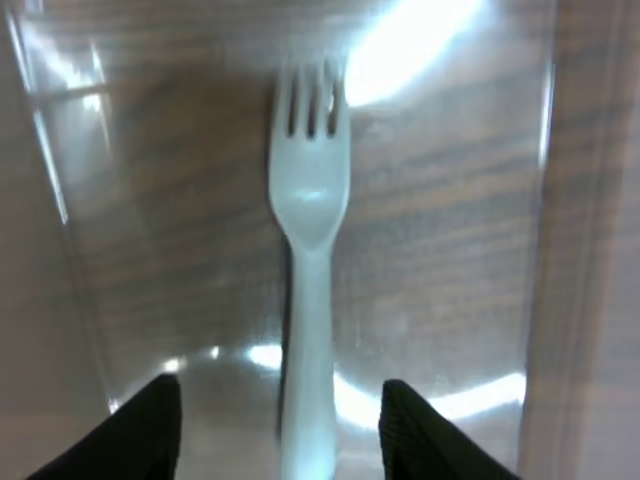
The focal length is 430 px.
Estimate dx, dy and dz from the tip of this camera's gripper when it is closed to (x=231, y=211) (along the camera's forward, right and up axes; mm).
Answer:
(49, -21, 44)

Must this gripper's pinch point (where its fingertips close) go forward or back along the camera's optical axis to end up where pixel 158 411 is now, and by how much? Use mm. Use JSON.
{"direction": "back", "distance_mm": 19}

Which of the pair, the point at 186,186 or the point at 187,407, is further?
the point at 187,407

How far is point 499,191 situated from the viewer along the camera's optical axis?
14.8cm

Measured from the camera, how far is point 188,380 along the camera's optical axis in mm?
163

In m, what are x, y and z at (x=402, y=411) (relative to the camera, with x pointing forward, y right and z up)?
(0.080, 0.015, -0.031)

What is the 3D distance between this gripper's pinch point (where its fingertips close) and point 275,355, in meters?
0.07

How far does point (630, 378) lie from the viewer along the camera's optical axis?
17.6cm

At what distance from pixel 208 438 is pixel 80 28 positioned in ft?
0.50

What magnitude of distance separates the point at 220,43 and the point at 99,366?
0.12 m

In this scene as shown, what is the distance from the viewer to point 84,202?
0.14 meters

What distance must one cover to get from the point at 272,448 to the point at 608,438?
137 millimetres

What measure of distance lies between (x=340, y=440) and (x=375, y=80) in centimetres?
13.7

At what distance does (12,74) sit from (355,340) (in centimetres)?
14.4

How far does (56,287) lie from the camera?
147 mm

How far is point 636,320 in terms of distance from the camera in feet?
0.55

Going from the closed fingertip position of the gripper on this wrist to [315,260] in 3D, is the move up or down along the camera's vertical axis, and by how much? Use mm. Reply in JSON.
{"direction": "up", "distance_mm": 27}

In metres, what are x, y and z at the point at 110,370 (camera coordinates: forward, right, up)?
(0.159, -0.080, -0.050)

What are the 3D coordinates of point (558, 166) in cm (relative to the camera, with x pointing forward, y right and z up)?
(14.7, 7.7, 2.4)

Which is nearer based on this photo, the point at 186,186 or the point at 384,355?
the point at 186,186

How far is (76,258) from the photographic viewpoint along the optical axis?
144mm

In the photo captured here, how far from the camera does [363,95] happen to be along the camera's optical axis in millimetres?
135

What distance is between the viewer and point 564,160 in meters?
0.15

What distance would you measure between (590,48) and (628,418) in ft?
0.47
